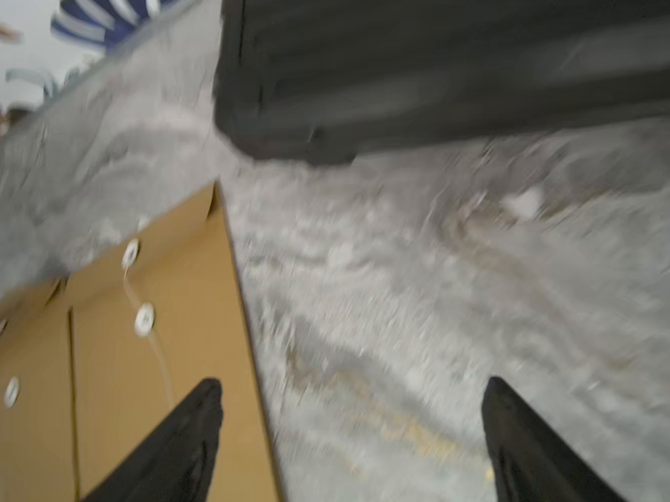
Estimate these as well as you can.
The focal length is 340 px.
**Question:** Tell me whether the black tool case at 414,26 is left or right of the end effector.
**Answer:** right

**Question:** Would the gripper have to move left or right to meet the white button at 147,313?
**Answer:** left

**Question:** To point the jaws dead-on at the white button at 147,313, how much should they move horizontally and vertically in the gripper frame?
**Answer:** 209mm left, 155mm down

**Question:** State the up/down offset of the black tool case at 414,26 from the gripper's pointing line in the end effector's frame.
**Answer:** 86mm up

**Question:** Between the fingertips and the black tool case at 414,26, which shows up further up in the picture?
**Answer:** the black tool case at 414,26

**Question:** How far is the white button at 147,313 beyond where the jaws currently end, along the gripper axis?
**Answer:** 195mm

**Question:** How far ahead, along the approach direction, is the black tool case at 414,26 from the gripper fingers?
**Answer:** 143mm

